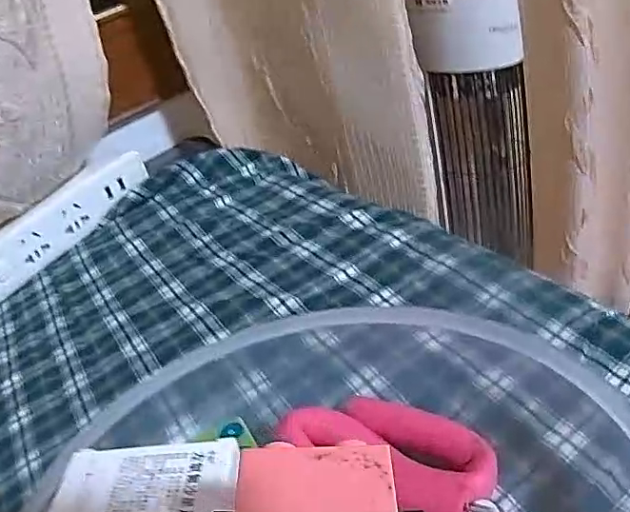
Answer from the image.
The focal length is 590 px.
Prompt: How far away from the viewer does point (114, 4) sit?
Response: 52.3cm

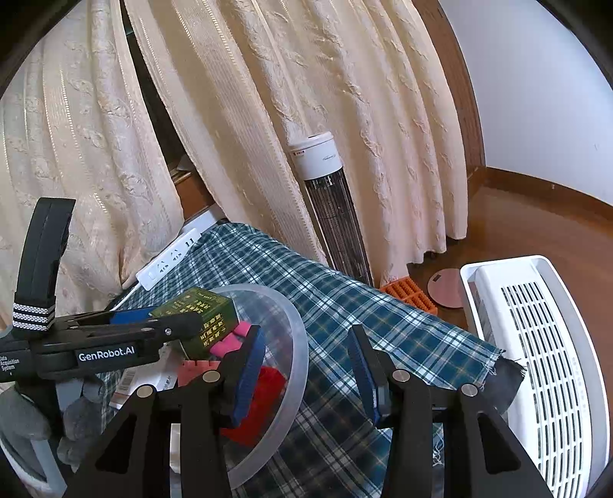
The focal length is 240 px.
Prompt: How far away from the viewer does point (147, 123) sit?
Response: 34.7cm

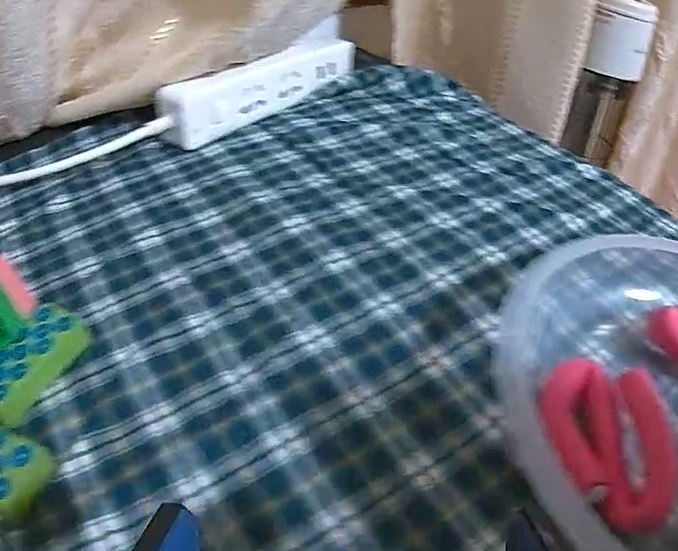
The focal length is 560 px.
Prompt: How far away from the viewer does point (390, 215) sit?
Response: 33.0cm

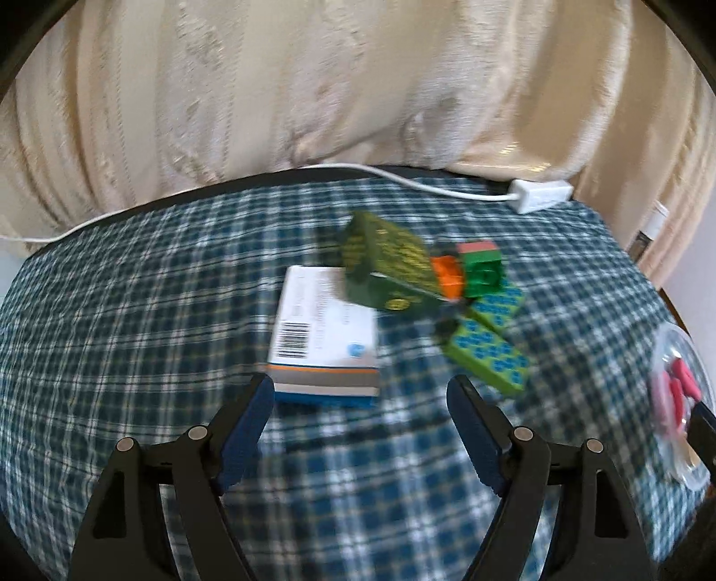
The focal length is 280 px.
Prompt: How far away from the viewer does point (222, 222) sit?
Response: 27.6cm

